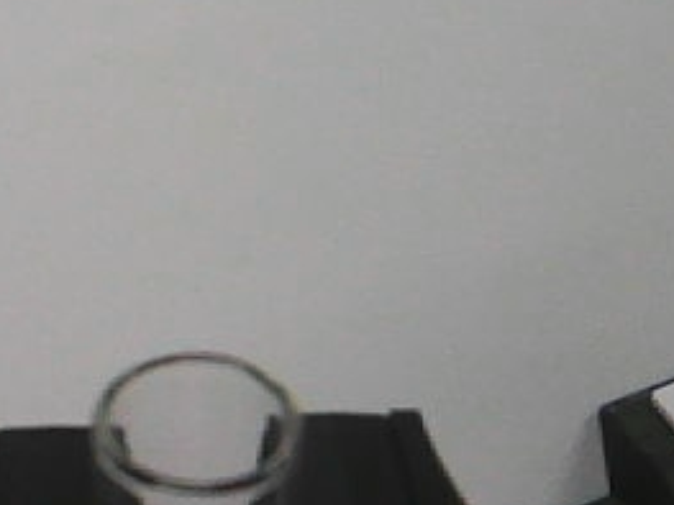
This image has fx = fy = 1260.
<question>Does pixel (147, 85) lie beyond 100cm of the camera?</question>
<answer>no</answer>
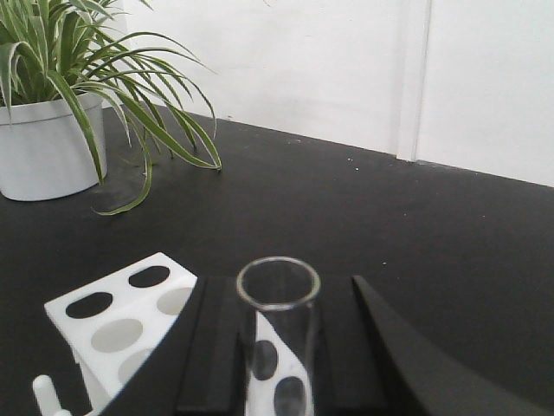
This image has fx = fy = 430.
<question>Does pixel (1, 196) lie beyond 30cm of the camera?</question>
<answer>yes</answer>
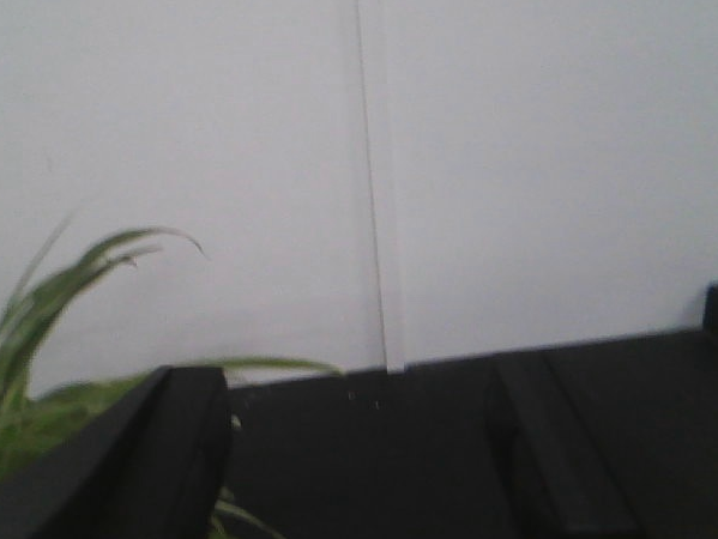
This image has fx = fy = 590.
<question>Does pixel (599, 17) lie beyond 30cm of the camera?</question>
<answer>yes</answer>
